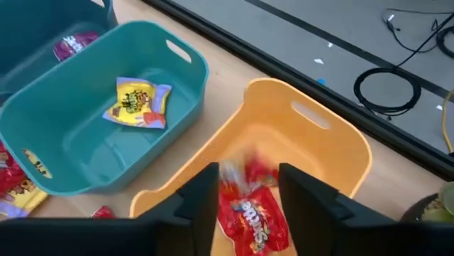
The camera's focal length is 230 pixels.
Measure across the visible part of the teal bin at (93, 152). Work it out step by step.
True size ≈ 20.7 cm
Edges: (24, 171), (196, 51)
Size in pixels = √((196 − 24)² + (171 − 51)²) = 210 px
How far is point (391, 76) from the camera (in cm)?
130.4
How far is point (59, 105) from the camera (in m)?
0.28
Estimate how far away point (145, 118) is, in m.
0.30
